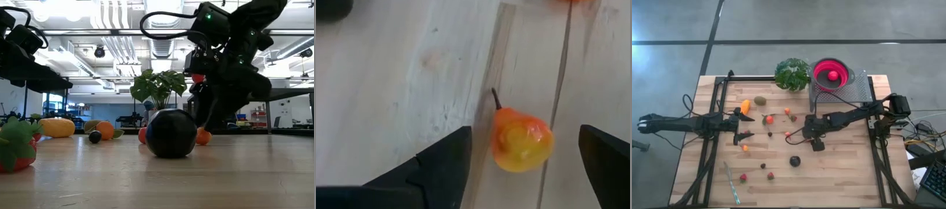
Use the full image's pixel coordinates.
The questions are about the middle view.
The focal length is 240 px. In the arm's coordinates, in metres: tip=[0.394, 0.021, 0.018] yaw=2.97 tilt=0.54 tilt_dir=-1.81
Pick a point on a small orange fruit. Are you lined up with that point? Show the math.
Small orange fruit: at (521, 141)
Spot straight below the gripper: (531, 138)
Error right in the image ≈ -0.005 m
Error up in the image ≈ -0.002 m
Image right, in the arm's axes = (cos(yaw), sin(yaw)) = (cos(2.97), sin(2.97)) = (-0.985, 0.171)
Image up, in the arm's axes = (-sin(yaw), cos(yaw)) = (-0.171, -0.985)
Move = error right × image right + error up × image up = -0.005 × (-0.985, 0.171) + (-0.002) × (-0.171, -0.985) = (0.005, 0.001) m
Target = tip + move = (0.394, 0.021) + (0.005, 0.001) = (0.399, 0.022) m
Length of the move = √(0.005² + 0.001²) = 0.005 m
Lined up (within 0.02 m)? 0.005 < 0.02, so yes
